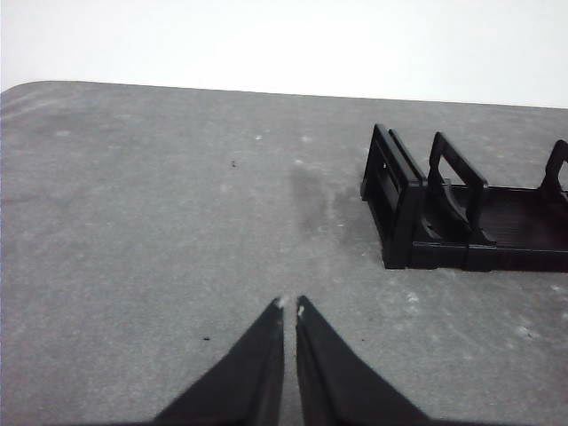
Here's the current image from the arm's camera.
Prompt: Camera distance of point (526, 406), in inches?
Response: Somewhere near 9.1 in.

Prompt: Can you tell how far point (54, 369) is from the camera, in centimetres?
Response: Somewhere near 22.7 cm.

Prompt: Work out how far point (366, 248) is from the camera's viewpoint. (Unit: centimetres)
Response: 34.7 cm.

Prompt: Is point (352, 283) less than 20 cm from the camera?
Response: no

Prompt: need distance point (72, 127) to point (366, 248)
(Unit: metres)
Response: They're about 0.407 m apart.

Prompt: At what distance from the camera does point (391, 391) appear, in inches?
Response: Point (391, 391) sits about 2.9 in away.

